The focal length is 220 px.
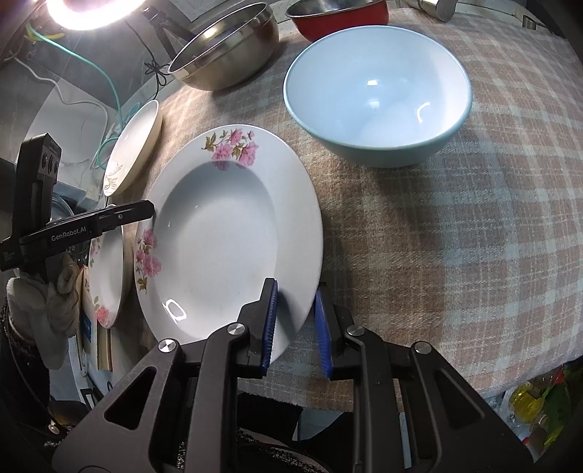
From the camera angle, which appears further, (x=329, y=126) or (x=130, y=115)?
(x=130, y=115)

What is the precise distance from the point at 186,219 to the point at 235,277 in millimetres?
82

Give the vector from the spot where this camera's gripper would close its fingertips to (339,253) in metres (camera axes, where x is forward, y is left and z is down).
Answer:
(0.014, -0.029, -0.022)

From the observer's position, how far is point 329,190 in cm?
15.3

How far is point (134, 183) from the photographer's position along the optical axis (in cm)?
28.8

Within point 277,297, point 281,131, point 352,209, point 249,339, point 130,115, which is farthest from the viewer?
point 130,115

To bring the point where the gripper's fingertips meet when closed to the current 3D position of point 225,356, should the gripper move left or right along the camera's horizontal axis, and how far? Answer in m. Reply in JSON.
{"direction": "left", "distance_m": 0.023}

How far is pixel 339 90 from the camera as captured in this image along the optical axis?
0.133 m

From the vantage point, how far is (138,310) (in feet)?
0.741

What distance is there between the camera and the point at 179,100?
0.295 meters

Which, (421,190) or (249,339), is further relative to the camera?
(421,190)

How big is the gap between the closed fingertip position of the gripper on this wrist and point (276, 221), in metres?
0.044

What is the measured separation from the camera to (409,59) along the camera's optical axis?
4.05 inches

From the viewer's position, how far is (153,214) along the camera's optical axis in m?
0.198

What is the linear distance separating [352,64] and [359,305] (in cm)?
16.6

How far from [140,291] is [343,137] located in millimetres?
231

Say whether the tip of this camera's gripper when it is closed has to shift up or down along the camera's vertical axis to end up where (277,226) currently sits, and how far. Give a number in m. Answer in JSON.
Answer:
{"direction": "up", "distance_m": 0.039}

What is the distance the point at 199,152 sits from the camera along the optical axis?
18.1cm

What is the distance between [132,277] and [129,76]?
1.836 feet

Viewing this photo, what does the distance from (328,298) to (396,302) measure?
0.177 feet

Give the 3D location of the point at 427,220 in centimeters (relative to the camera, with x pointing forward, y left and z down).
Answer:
(12.3, -8.5, -0.6)

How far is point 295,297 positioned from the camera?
0.117 m

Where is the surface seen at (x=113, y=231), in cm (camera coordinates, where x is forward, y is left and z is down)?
(26.6, 27.6, 0.1)

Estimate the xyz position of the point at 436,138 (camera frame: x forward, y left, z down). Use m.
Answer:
(0.077, -0.062, -0.040)

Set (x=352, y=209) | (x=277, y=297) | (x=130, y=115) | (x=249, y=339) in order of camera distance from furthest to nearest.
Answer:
1. (x=130, y=115)
2. (x=352, y=209)
3. (x=277, y=297)
4. (x=249, y=339)

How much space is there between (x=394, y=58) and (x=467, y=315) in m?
0.176

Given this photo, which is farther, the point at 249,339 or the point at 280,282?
the point at 280,282
